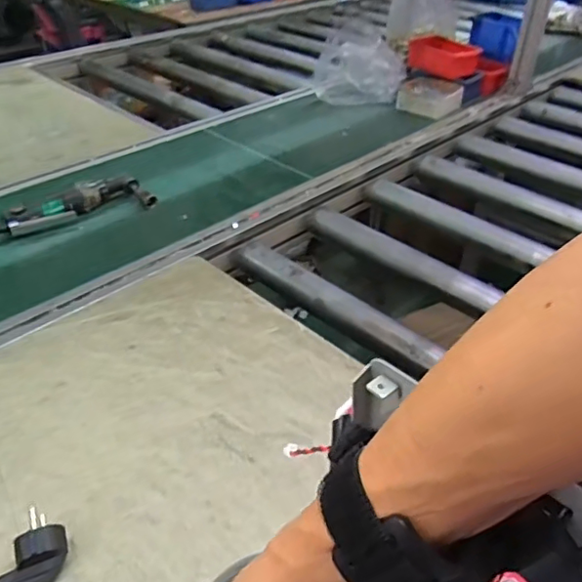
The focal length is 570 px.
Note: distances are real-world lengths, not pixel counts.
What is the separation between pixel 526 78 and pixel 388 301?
0.76 metres

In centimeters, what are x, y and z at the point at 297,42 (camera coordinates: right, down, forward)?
(2.2, -86.0, 197.2)

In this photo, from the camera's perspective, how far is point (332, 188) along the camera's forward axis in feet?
3.27

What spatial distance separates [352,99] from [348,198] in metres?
0.41

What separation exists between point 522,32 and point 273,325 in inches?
41.46

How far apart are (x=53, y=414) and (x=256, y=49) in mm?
1495

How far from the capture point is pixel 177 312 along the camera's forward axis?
26.85 inches

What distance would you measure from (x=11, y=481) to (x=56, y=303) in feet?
0.85

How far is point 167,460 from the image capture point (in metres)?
0.52

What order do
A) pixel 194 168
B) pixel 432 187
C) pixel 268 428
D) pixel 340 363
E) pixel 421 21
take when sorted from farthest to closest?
pixel 421 21
pixel 432 187
pixel 194 168
pixel 340 363
pixel 268 428

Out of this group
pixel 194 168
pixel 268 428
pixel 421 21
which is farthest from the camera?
pixel 421 21

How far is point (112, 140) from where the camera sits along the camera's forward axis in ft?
3.69

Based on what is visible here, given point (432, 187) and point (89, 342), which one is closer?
point (89, 342)

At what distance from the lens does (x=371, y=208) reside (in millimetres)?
1012

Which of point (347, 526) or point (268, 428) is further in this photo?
point (268, 428)

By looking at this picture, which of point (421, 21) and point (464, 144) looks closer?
point (464, 144)

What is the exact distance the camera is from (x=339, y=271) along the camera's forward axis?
2.02 meters

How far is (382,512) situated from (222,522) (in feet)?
1.04

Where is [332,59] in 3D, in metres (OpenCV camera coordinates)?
(0.094, -0.526, 1.293)

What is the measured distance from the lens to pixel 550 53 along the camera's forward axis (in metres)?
1.92

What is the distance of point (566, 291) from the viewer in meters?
0.17

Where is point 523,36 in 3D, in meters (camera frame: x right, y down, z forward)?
(0.535, -0.585, 1.310)

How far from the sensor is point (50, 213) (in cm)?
82.4
